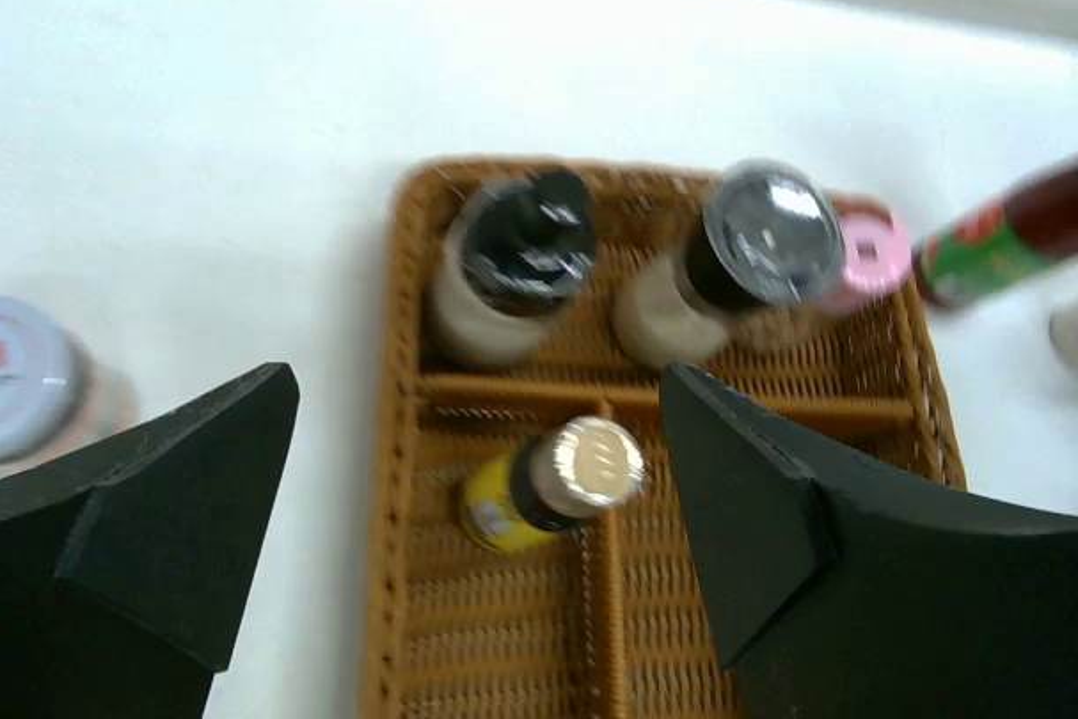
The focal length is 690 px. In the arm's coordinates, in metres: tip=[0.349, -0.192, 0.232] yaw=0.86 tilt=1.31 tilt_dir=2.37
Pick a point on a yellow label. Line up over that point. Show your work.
Yellow label: at (492, 522)
Going straight down, the gripper lands at: (407, 493)
Offset right in the image: about 0.034 m
Offset up in the image: about -0.013 m
Image right, in the arm's axes = (cos(yaw), sin(yaw)) = (cos(0.86), sin(0.86)) = (0.652, 0.758)
Image up, in the arm's axes = (-sin(yaw), cos(yaw)) = (-0.758, 0.652)
Move = offset right * image right + offset up * image up = 0.034 * (0.652, 0.758) + (-0.013) * (-0.758, 0.652) = (0.032, 0.017) m
Goal = tip + move = (0.349, -0.192) + (0.032, 0.017) = (0.381, -0.175) m
Distance to move = sqrt(0.032^2 + 0.017^2) = 0.036 m
Lined up to begin with (within 0.02 m)? 0.036 >= 0.02, so no
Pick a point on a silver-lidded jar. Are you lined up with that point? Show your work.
Silver-lidded jar: at (764, 247)
Going straight down, the gripper lands at: (407, 493)
Offset right in the image: about 0.134 m
Offset up in the image: about 0.089 m
Image right, in the arm's axes = (cos(yaw), sin(yaw)) = (cos(0.86), sin(0.86)) = (0.652, 0.758)
Image up, in the arm's axes = (-sin(yaw), cos(yaw)) = (-0.758, 0.652)
Move = offset right * image right + offset up * image up = 0.134 * (0.652, 0.758) + 0.089 * (-0.758, 0.652) = (0.020, 0.160) m
Goal = tip + move = (0.349, -0.192) + (0.020, 0.160) = (0.369, -0.032) m
Distance to move = sqrt(0.020^2 + 0.160^2) = 0.161 m
Lined up (within 0.02 m)? 0.161 >= 0.02, so no
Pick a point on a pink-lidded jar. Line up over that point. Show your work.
Pink-lidded jar: at (25, 395)
Going straight down, the gripper lands at: (407, 493)
Offset right in the image: about -0.145 m
Offset up in the image: about 0.027 m
Image right, in the arm's axes = (cos(yaw), sin(yaw)) = (cos(0.86), sin(0.86)) = (0.652, 0.758)
Image up, in the arm's axes = (-sin(yaw), cos(yaw)) = (-0.758, 0.652)
Move = offset right * image right + offset up * image up = -0.145 * (0.652, 0.758) + 0.027 * (-0.758, 0.652) = (-0.115, -0.092) m
Goal = tip + move = (0.349, -0.192) + (-0.115, -0.092) = (0.234, -0.284) m
Distance to move = sqrt((-0.115)^2 + (-0.092)^2) = 0.147 m
Lined up to begin with (within 0.02 m)? 0.147 >= 0.02, so no
